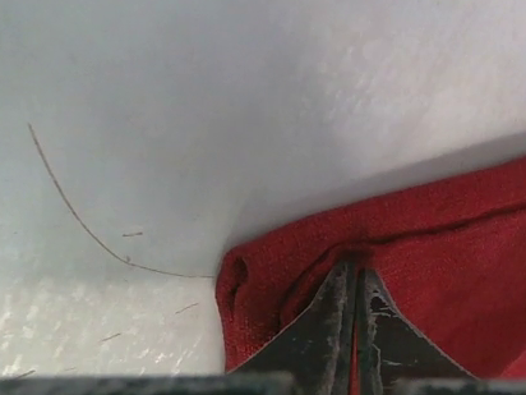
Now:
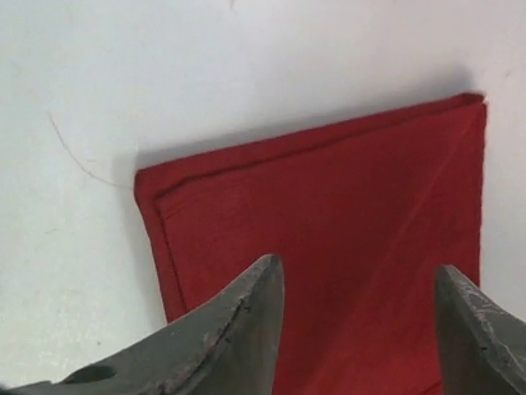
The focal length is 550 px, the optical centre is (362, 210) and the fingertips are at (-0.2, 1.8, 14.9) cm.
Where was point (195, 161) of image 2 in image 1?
[355, 216]
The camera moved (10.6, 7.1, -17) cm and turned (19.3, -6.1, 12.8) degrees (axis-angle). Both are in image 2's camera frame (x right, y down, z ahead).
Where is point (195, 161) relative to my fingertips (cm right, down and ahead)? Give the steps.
Same point in image 1: (355, 216)
Lens distortion: small
Corrected for the turn = (355, 216) rotated by (-19.3, 6.1, -12.8) degrees = (439, 403)
Disparity in x = 439 - 195 = 244 px
Pixels from centre = 439 - 362 = 77 px
Depth = (focal length · move right - pixels from centre · move ahead) / disparity = (550 · 10.6 - 77 · (-17)) / 244 = (5830 - (-1309)) / 244 = 7139 / 244 = 29.3 cm
Right of the camera = (x - centre x) · depth / focal length = (195 - 362) · 29.3 / 550 = -8.9 cm
Down from the camera = (y - centre y) · depth / focal length = (161 - 210) · 29.3 / 550 = -2.6 cm
From the fingertips = (right, down, depth) - fingertips = (-8.9, -2.6, 29.3) - (-0.2, 1.8, 14.9) = (-8.7, -4.4, 14.4) cm
Between the fingers? no
